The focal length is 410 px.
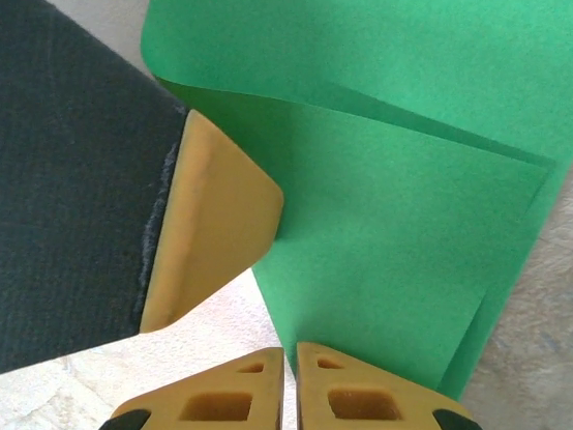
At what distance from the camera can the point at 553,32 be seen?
2.59 inches

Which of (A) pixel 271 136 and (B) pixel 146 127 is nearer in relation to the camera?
(B) pixel 146 127

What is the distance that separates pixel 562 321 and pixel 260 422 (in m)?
0.055

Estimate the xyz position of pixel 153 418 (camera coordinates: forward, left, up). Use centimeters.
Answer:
(6.2, 2.0, -3.1)

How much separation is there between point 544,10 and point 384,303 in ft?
0.193

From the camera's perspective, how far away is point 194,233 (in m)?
0.063

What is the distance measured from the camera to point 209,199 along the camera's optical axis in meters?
0.064

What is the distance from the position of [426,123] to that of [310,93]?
0.026 metres

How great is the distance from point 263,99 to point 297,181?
0.069 ft

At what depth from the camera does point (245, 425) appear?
0.060 meters

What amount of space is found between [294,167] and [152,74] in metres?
0.053

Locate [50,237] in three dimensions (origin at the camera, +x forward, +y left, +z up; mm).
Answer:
(53, 31, -3)

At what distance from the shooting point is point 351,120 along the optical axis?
84mm

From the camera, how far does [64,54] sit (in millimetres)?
50

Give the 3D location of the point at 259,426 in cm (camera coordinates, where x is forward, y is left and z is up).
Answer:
(6.0, 0.4, -3.1)

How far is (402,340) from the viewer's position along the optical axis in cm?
8.3

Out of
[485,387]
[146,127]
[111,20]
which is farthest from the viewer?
[111,20]

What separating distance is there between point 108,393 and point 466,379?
12.2cm

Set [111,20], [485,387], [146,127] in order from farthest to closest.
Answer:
[111,20], [485,387], [146,127]

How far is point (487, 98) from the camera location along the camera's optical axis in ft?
0.234

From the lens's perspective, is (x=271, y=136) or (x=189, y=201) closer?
(x=189, y=201)

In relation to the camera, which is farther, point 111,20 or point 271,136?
point 111,20

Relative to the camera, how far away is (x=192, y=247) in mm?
63
